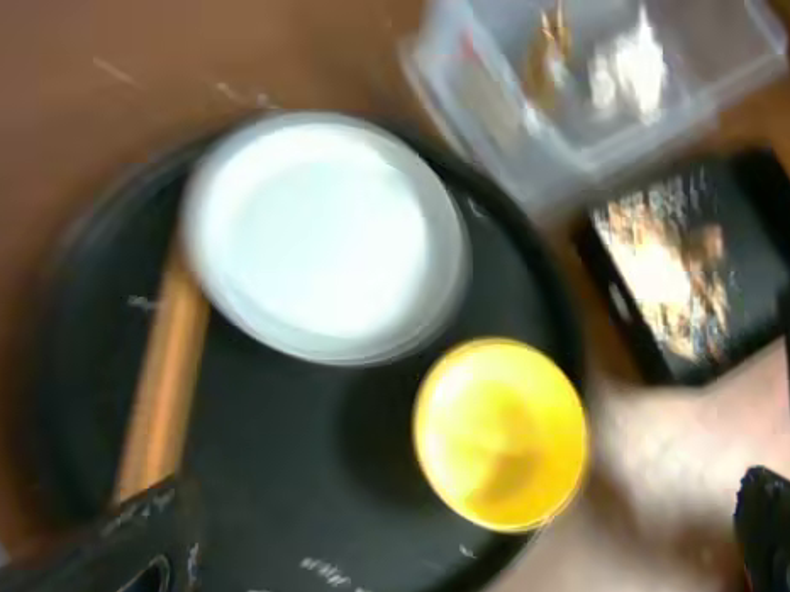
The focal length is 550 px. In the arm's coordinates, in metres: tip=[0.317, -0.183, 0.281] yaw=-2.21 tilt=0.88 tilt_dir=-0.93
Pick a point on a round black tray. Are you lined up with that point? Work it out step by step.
Round black tray: at (331, 535)
Where the gripper would land if lowered vertically: (321, 518)
Offset right in the image ~ 0.007 m
Offset up in the image ~ -0.010 m
Image right, in the arm's axes = (cos(yaw), sin(yaw)) = (cos(-2.21), sin(-2.21)) = (-0.597, -0.803)
Image up, in the arm's axes = (-sin(yaw), cos(yaw)) = (0.803, -0.597)
Move = offset right * image right + offset up * image up = 0.007 * (-0.597, -0.803) + (-0.010) * (0.803, -0.597) = (-0.012, 0.000) m
New position = tip + move = (0.317, -0.183) + (-0.012, 0.000) = (0.305, -0.183) m
Distance to move = sqrt((-0.012)**2 + 0.000**2) = 0.012 m
Lined up (within 0.02 m)? 0.012 < 0.02, so yes
